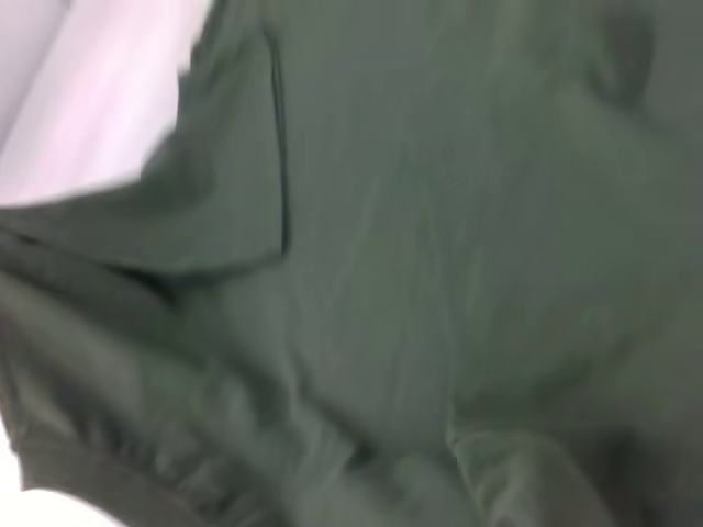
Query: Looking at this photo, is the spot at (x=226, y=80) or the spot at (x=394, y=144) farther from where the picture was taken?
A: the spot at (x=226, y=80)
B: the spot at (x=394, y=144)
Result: A
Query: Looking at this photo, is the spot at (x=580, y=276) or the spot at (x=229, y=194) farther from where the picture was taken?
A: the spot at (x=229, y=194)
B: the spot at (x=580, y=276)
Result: A
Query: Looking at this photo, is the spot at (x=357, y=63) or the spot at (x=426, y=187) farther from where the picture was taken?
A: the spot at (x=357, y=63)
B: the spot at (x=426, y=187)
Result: A
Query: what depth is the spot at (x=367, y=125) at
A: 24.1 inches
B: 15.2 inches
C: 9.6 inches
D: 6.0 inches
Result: B
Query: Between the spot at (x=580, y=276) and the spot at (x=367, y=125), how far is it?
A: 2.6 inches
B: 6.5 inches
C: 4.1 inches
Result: B
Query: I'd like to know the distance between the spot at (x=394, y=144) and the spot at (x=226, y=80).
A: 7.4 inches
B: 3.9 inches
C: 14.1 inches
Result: A
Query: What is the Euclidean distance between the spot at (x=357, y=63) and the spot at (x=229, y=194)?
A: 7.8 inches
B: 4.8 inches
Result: B
